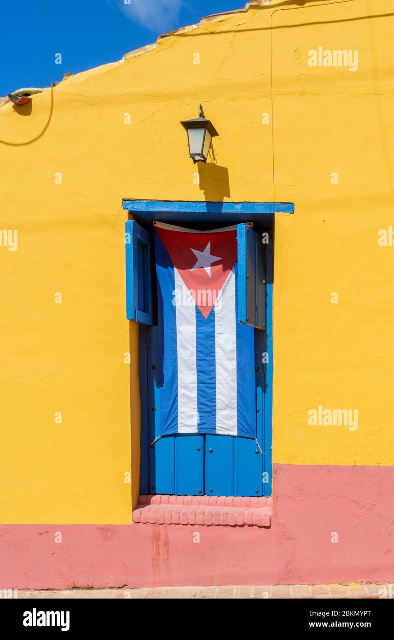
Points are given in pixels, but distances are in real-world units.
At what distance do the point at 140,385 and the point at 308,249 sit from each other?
2.16 meters

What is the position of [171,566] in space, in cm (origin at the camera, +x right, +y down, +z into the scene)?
(-24, 234, 535)

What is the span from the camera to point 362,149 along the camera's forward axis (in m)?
5.34

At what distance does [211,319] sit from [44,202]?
201 centimetres

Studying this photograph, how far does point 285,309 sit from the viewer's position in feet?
17.7

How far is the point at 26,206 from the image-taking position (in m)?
5.57

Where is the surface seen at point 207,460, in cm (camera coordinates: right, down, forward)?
(11, 141, 567)

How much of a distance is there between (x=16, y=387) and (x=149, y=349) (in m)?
1.35

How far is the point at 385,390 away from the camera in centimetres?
528

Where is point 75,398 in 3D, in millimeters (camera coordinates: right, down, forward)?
(-1182, 765, 5488)

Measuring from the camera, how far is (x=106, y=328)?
5480mm

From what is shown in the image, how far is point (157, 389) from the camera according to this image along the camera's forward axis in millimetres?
5730

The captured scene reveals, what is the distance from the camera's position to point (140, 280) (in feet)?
18.3

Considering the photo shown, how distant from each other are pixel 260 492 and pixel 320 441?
85cm

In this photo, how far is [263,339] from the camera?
224 inches

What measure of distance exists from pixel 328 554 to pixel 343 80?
4.47 meters

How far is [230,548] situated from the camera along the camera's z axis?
5.33m

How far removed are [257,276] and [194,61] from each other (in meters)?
2.19
